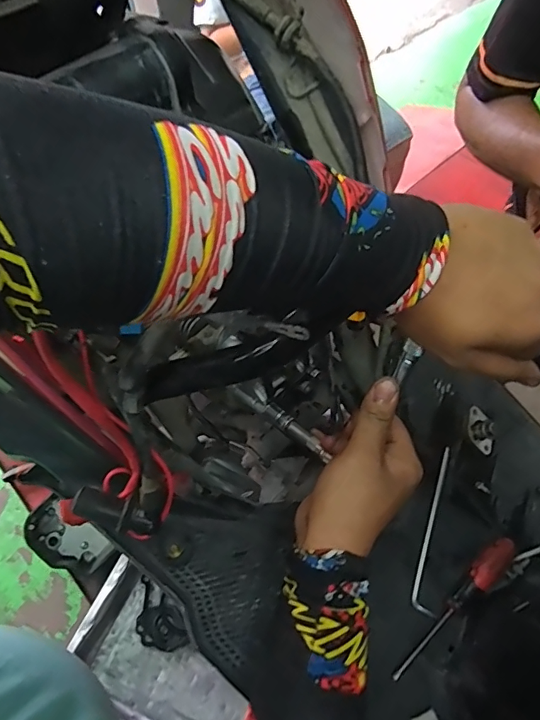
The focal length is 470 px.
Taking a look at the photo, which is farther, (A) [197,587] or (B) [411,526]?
(B) [411,526]

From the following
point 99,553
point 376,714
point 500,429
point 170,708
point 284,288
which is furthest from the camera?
point 99,553

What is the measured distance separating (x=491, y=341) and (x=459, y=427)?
256mm

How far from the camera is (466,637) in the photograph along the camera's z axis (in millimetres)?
424

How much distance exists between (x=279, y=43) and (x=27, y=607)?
1.483 metres

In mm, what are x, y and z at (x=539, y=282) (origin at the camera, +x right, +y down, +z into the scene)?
(153, -44, 276)

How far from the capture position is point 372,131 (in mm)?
432

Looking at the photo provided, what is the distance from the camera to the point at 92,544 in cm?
68.5

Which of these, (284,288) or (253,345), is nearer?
(284,288)

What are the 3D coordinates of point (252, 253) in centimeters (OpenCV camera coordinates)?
(-0.8, -4.5, 19.9)

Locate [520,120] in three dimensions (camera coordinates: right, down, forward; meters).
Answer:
(0.295, -0.282, 0.579)

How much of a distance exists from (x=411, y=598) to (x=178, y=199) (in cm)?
41.3

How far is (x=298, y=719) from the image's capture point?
294 millimetres

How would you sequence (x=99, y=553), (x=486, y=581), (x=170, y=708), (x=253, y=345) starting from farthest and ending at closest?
(x=99, y=553) > (x=170, y=708) > (x=486, y=581) > (x=253, y=345)

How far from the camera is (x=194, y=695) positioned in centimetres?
59.2

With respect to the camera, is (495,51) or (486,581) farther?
(495,51)

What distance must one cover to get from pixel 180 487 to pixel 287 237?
25.7 cm

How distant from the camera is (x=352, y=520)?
1.057 ft

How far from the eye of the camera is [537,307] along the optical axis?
0.904 feet

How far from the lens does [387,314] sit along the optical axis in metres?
0.292

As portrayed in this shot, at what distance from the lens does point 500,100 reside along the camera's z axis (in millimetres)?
604

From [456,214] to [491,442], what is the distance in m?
0.307

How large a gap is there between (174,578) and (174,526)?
45 millimetres
